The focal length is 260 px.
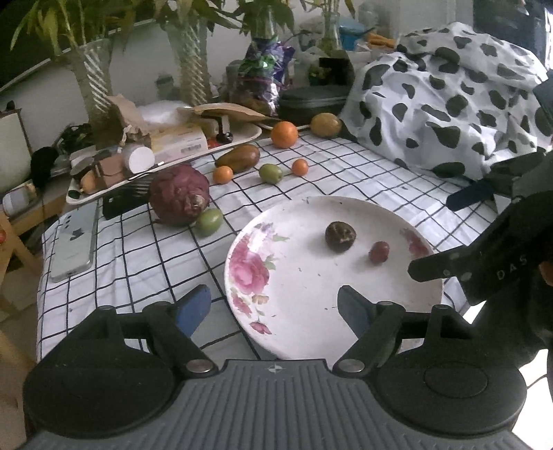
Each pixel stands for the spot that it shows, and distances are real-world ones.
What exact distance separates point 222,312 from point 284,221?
12.1 centimetres

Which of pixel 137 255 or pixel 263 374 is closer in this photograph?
pixel 263 374

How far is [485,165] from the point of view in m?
0.31

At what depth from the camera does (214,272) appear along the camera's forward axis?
0.857 feet

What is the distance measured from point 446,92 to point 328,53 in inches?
14.97

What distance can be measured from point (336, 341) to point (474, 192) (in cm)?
19.1

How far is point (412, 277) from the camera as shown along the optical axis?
0.564 feet

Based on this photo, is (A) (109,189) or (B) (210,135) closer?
(A) (109,189)

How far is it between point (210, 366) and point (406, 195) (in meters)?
0.37

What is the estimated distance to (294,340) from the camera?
7.59 inches

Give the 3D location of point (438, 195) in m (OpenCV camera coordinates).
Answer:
(0.261, -0.056, 0.346)

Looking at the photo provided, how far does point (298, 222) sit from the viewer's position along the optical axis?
0.29m

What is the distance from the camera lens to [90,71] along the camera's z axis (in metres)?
0.36

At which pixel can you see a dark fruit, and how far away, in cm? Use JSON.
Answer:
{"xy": [340, 236], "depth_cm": 25.8}

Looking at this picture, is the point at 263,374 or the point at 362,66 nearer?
the point at 263,374

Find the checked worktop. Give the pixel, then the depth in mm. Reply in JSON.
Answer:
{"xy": [138, 256], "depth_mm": 282}

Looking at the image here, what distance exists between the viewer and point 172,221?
0.29m

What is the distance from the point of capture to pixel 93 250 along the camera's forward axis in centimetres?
29.3

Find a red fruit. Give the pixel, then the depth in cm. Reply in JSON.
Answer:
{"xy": [379, 252], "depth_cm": 24.4}

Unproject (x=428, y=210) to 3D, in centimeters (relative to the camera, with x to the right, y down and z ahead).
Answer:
(21.7, -2.7, 31.6)
